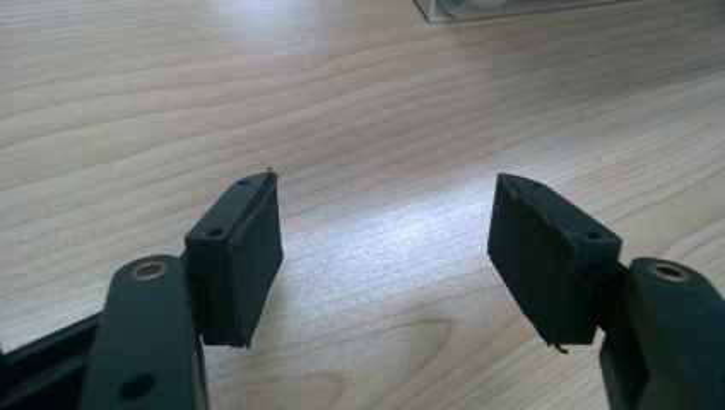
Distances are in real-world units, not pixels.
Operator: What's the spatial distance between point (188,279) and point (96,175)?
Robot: 87 mm
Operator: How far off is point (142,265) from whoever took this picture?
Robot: 71 mm
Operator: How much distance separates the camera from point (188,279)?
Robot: 71 mm
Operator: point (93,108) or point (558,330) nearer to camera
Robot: point (558,330)
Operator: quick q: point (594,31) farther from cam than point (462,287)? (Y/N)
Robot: Y
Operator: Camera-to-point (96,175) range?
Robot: 129 mm
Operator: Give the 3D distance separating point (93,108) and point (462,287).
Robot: 154 mm
